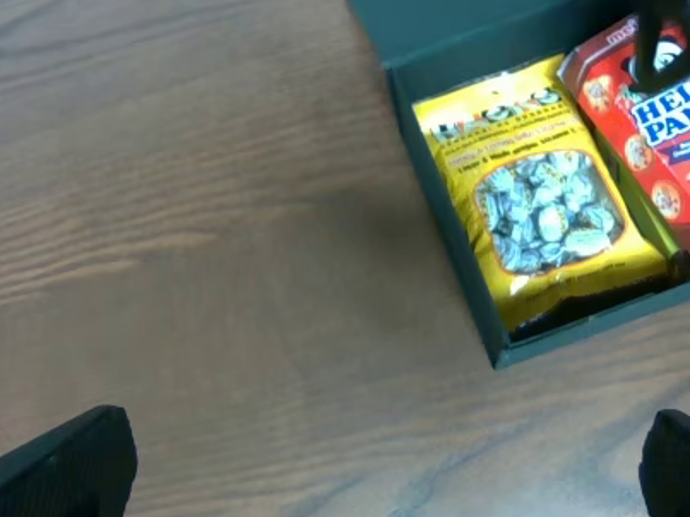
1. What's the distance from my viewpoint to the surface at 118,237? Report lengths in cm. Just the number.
43.1
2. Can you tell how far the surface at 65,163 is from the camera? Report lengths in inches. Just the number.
18.2
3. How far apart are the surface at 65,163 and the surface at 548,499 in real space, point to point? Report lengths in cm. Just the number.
43.1
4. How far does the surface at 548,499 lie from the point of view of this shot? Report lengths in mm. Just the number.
317
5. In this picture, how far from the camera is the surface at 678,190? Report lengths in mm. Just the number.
289
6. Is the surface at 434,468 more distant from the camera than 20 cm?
Yes
